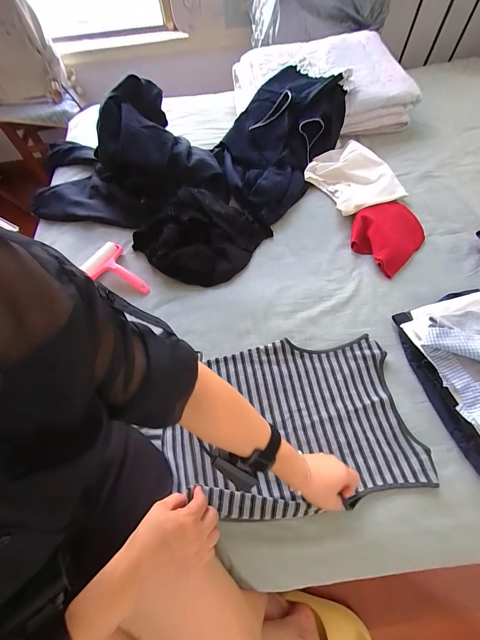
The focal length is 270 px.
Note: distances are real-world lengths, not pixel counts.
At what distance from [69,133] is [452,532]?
1566mm

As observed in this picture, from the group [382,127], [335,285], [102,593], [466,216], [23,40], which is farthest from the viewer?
[23,40]

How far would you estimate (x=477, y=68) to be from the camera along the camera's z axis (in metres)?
1.131

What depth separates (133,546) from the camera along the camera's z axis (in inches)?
12.33

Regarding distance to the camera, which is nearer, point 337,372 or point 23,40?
point 337,372

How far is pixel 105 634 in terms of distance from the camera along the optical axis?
270mm

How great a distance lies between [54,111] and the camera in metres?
1.238

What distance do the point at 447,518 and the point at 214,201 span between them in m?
0.766

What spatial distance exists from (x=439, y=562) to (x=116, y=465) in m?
0.535

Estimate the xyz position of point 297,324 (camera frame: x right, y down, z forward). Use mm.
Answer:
(125, 11, 596)

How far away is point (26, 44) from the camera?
3.992 ft

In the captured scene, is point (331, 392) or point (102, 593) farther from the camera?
point (331, 392)

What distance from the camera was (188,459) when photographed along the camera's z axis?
46.8 cm

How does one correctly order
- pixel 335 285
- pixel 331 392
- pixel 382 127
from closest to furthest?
pixel 331 392 < pixel 335 285 < pixel 382 127

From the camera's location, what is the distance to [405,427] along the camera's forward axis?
0.497 m

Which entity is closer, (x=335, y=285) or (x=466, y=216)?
(x=335, y=285)

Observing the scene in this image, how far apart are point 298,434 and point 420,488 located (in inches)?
8.33

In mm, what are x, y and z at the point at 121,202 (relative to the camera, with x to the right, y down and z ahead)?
(-338, -337, 782)

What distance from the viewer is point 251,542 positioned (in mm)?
426

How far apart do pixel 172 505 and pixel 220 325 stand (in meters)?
0.342

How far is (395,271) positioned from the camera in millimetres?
645

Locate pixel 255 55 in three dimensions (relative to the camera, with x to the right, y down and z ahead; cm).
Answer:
(5.3, -91.5, 94.5)

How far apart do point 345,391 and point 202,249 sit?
16.96 inches
